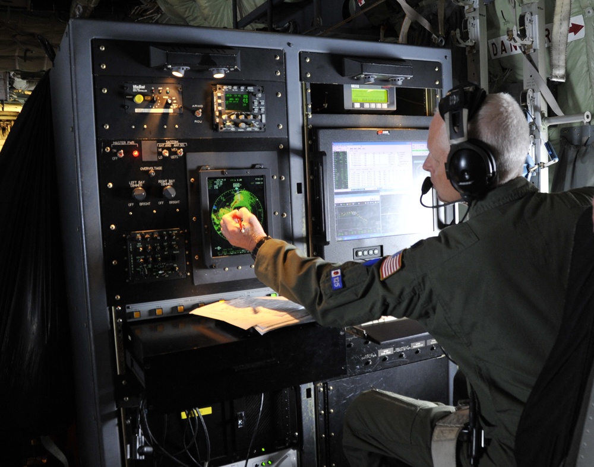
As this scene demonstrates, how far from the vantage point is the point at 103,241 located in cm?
193

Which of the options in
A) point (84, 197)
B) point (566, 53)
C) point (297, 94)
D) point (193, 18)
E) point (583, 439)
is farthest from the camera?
point (193, 18)

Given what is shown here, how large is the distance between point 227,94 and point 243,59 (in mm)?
150

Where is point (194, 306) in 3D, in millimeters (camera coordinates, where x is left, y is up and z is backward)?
(377, -269, -2094)

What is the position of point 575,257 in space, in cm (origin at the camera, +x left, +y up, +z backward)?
(-57, -5, -116)

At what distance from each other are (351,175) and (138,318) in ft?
3.24

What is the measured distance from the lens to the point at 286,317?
182 centimetres

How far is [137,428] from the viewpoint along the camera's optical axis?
6.58 feet

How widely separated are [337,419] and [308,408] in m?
0.14

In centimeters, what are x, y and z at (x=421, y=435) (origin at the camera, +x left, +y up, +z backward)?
(-36, -59, -166)

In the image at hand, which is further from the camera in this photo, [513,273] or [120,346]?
[120,346]

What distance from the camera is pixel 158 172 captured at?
2.01 meters

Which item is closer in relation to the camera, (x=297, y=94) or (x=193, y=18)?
(x=297, y=94)

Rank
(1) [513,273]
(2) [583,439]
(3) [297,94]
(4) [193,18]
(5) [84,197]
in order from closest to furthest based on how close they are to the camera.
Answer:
(2) [583,439] < (1) [513,273] < (5) [84,197] < (3) [297,94] < (4) [193,18]

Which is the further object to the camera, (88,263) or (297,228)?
(297,228)

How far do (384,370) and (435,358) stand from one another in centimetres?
24

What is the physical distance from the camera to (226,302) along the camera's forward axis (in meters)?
2.08

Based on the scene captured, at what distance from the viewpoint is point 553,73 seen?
9.16 feet

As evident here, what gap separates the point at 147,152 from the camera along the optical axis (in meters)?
1.99

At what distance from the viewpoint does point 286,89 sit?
2.21 metres

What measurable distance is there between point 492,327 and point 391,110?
136cm

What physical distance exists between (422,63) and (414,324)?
1.12m

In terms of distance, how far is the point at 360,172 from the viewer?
91.2 inches
